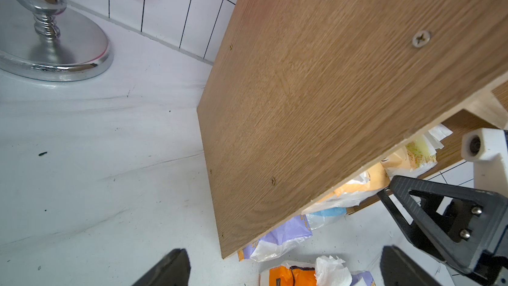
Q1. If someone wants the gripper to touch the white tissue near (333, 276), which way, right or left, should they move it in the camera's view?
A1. right

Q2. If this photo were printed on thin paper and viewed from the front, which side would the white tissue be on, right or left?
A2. right

